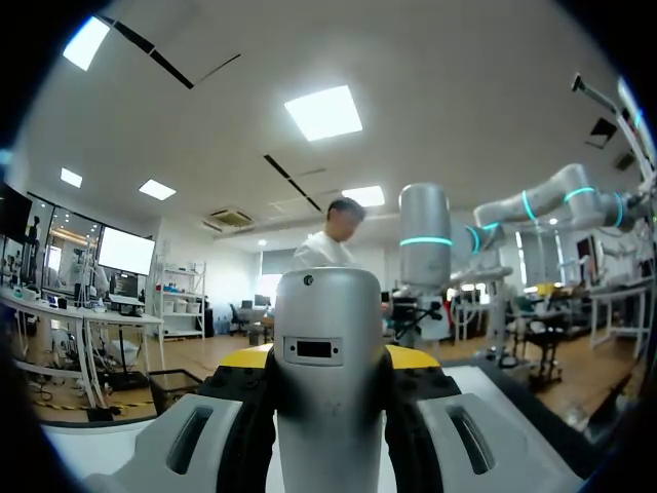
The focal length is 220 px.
**Question:** Work out whether pixel (215, 343) or pixel (160, 312) is the more distant one.
**Answer:** pixel (215, 343)

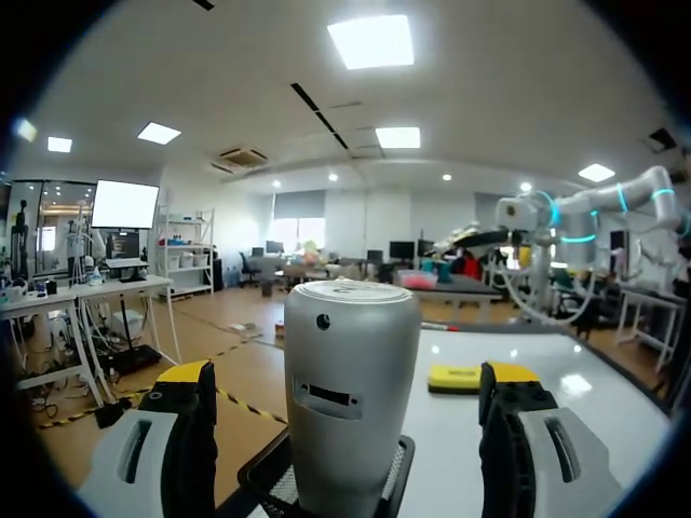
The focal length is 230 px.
**Question:** Work out whether the probe at (351, 400) or pixel (358, 85) is the more distant one.
**Answer:** pixel (358, 85)

